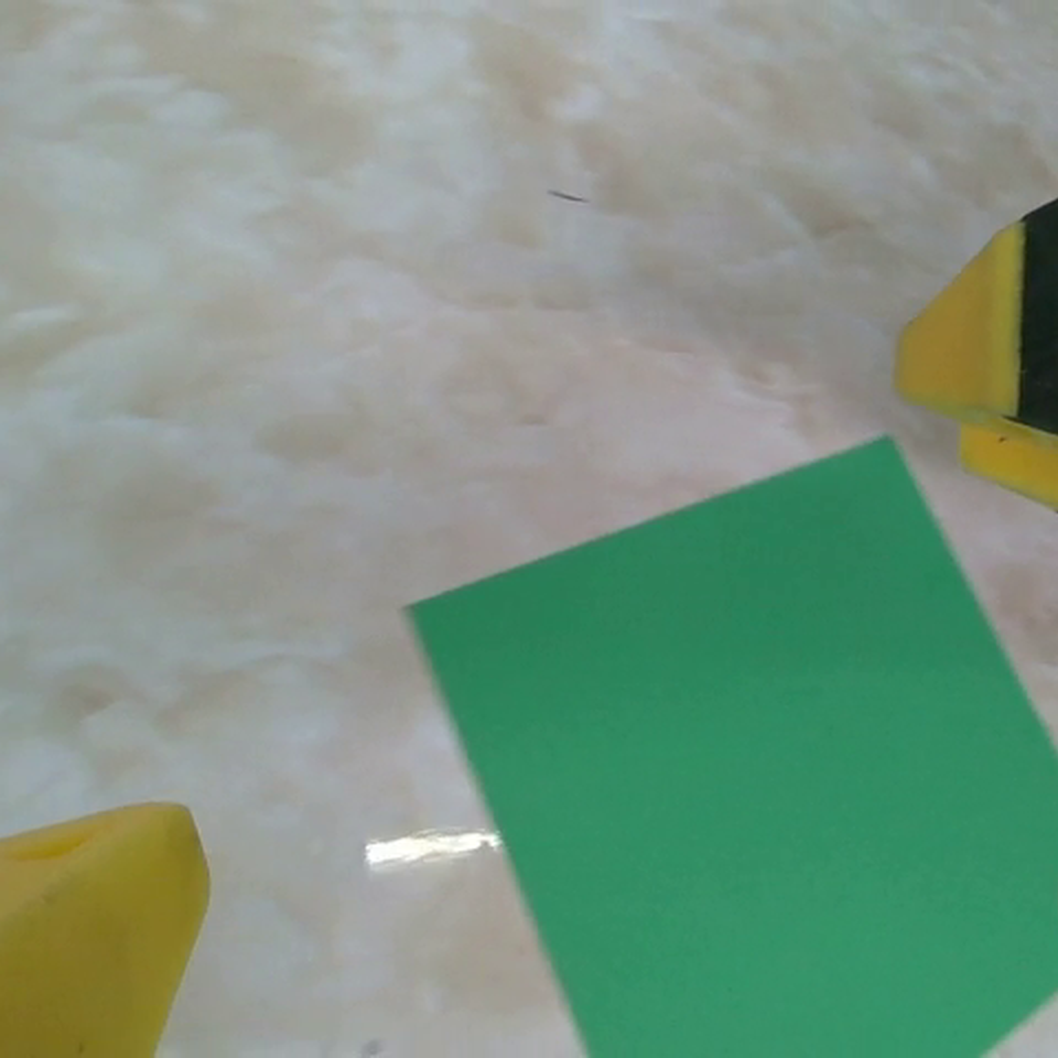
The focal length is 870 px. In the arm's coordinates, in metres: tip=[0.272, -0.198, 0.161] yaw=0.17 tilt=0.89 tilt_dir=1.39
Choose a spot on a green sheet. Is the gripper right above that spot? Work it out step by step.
Green sheet: pixel (783, 799)
Where the gripper would land: (406, 856)
Error right in the picture ≈ 0.111 m
Error up in the picture ≈ 0.018 m
Picture right, in the arm's axes = (cos(yaw), sin(yaw)) = (cos(0.17), sin(0.17)) = (0.986, 0.169)
Picture up, in the arm's axes = (-sin(yaw), cos(yaw)) = (-0.169, 0.986)
Move = error right * picture right + error up * picture up = 0.111 * (0.986, 0.169) + 0.018 * (-0.169, 0.986) = (0.106, 0.037) m
Goal = tip + move = (0.272, -0.198) + (0.106, 0.037) = (0.378, -0.161) m
Length of the move = sqrt(0.106^2 + 0.037^2) = 0.112 m
Lined up (within 0.02 m)? 0.112 >= 0.02, so no
